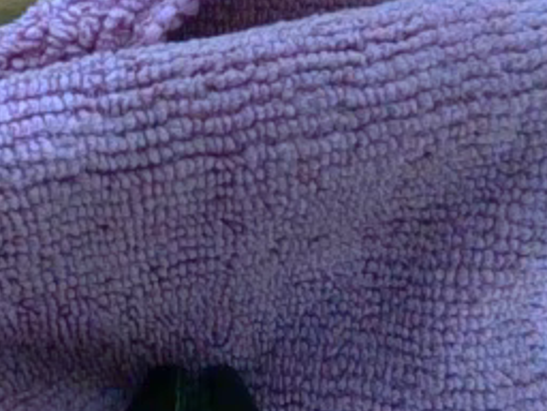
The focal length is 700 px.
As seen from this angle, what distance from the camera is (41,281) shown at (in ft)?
0.255

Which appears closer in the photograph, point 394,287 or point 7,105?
point 7,105

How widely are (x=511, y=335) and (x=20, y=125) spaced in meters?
0.068

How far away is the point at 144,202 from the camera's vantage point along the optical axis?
77mm

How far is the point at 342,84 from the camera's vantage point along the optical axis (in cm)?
8.1

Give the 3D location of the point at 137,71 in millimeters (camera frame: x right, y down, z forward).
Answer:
(-15, -15, 75)

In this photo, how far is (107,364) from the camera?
8.6 cm

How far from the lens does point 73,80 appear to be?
0.074 m

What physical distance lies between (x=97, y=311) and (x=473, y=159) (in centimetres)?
4.9

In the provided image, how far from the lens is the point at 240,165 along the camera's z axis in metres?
0.079

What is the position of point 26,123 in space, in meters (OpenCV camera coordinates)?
(-0.026, -0.009, 0.072)

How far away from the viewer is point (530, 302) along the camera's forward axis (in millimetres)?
96

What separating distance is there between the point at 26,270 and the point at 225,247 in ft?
0.076

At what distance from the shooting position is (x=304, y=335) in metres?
0.093

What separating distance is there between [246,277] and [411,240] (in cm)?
2.2

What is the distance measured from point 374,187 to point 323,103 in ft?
0.042

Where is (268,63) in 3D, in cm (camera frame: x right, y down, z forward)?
(-0.1, -1.6, 7.8)

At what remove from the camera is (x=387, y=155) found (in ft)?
0.277
